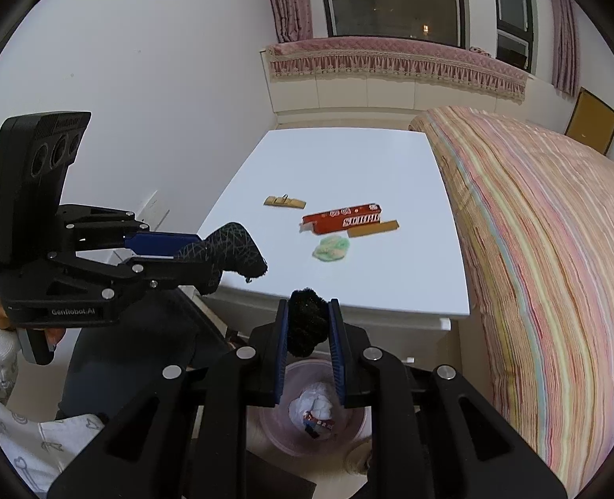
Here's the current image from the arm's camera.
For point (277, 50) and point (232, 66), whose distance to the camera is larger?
point (277, 50)
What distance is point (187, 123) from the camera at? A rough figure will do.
about 73 cm
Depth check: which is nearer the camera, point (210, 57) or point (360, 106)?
point (210, 57)
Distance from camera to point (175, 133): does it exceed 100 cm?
no
